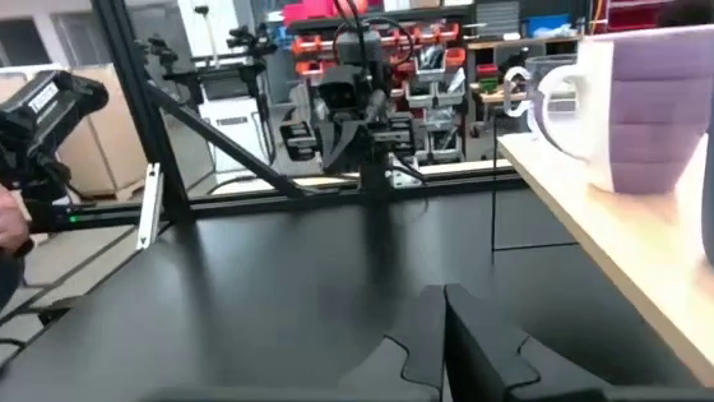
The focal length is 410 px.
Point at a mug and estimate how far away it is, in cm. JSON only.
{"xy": [641, 73], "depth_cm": 24.3}
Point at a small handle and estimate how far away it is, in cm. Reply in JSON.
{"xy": [565, 74], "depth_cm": 27.2}
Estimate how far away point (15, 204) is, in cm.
64.6
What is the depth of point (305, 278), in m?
0.515
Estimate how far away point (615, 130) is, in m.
0.264
